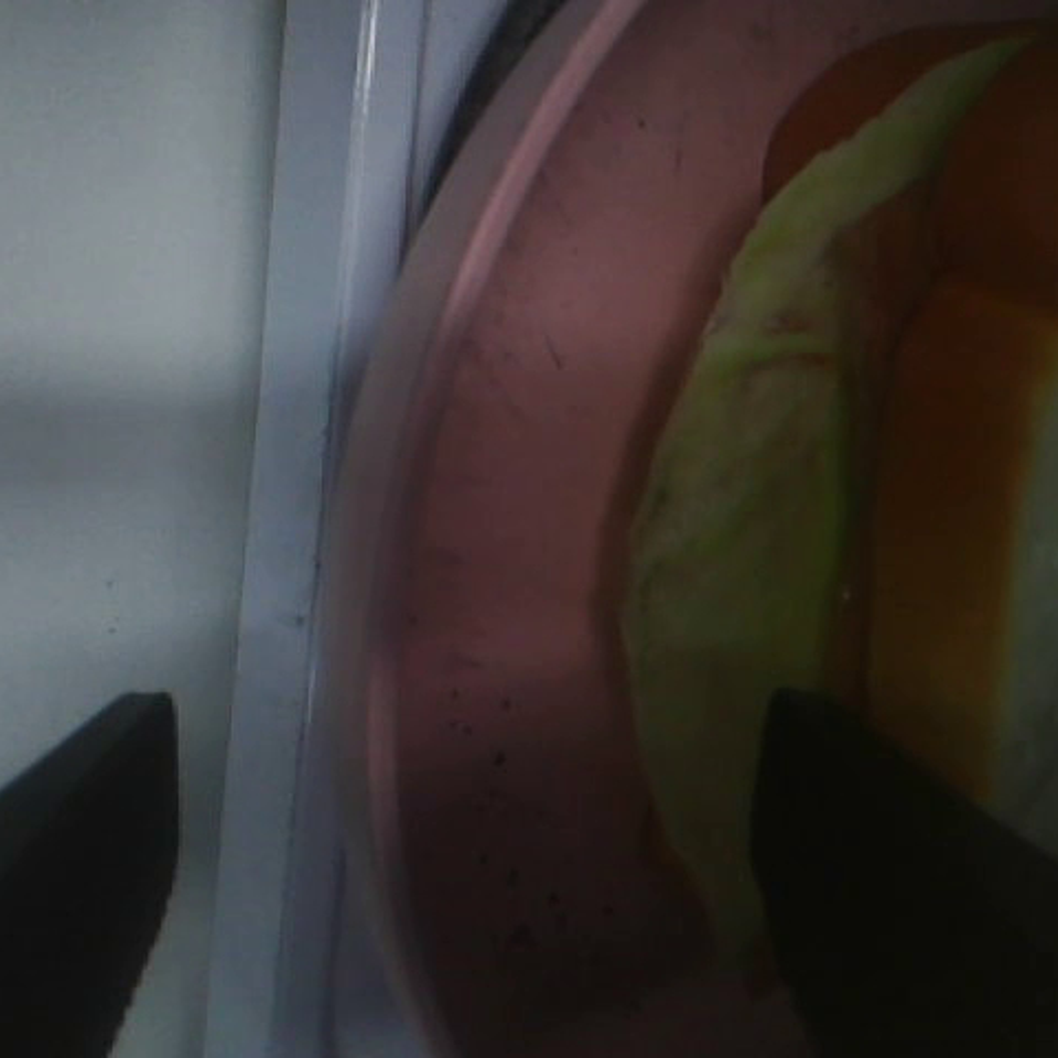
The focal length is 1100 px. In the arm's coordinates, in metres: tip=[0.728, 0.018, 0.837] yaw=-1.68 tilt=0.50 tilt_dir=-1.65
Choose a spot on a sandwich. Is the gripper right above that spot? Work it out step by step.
Sandwich: pixel (913, 439)
Spot straight below the gripper: (320, 617)
Offset right in the picture ~ 0.066 m
Offset up in the picture ~ 0.028 m
Picture right, in the arm's axes = (cos(yaw), sin(yaw)) = (cos(-1.68), sin(-1.68)) = (-0.109, -0.994)
Picture up, in the arm's axes = (-sin(yaw), cos(yaw)) = (0.994, -0.109)
Move = offset right * picture right + offset up * picture up = 0.066 * (-0.109, -0.994) + 0.028 * (0.994, -0.109) = (0.021, -0.069) m
Target = tip + move = (0.728, 0.018) + (0.021, -0.069) = (0.749, -0.051) m
Distance to move = sqrt(0.021**2 + (-0.069)**2) = 0.072 m
Lined up (within 0.02 m)? 0.072 >= 0.02, so no
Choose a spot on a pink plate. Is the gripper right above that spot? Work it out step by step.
Pink plate: pixel (519, 552)
Spot straight below the gripper: (320, 617)
Offset right in the picture ~ 0.023 m
Offset up in the picture ~ 0.012 m
Picture right, in the arm's axes = (cos(yaw), sin(yaw)) = (cos(-1.68), sin(-1.68)) = (-0.109, -0.994)
Picture up, in the arm's axes = (-sin(yaw), cos(yaw)) = (0.994, -0.109)
Move = offset right * picture right + offset up * picture up = 0.023 * (-0.109, -0.994) + 0.012 * (0.994, -0.109) = (0.009, -0.024) m
Target = tip + move = (0.728, 0.018) + (0.009, -0.024) = (0.737, -0.006) m
Distance to move = sqrt(0.009**2 + (-0.024)**2) = 0.026 m
Lined up (within 0.02 m)? 0.026 >= 0.02, so no
